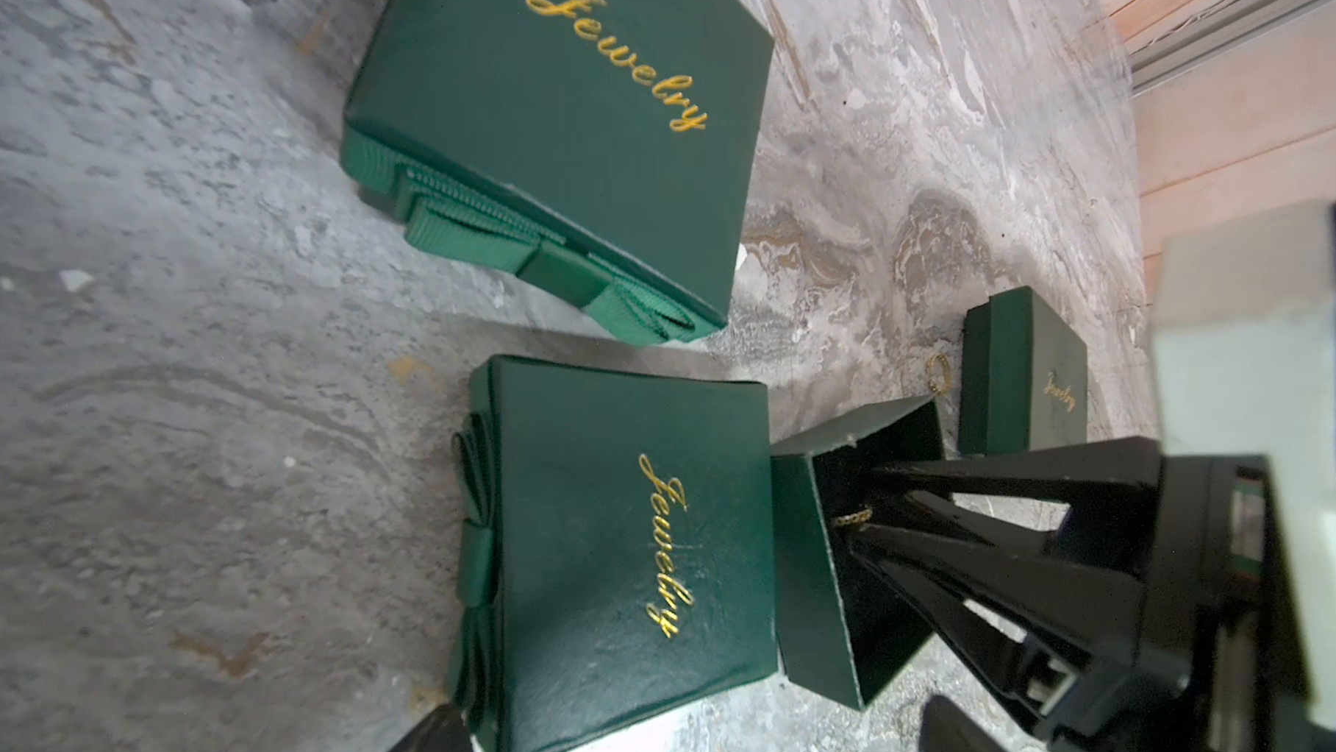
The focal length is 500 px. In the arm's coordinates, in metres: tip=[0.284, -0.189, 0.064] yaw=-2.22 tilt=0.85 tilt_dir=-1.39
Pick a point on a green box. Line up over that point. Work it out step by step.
Green box: pixel (585, 647)
Going straight down, the gripper lands at: (621, 681)
Error right in the picture ≈ -0.010 m
Error up in the picture ≈ 0.008 m
Picture right, in the arm's axes = (cos(yaw), sin(yaw)) = (cos(-2.22), sin(-2.22)) = (-0.605, -0.797)
Picture up, in the arm's axes = (-sin(yaw), cos(yaw)) = (0.797, -0.605)
Move = error right × picture right + error up × picture up = -0.010 × (-0.605, -0.797) + 0.008 × (0.797, -0.605) = (0.012, 0.003) m
Goal = tip + move = (0.284, -0.189) + (0.012, 0.003) = (0.296, -0.186) m
Length of the move = √(0.012² + 0.003²) = 0.012 m
Lined up already (within 0.02 m)? 0.012 < 0.02, so yes
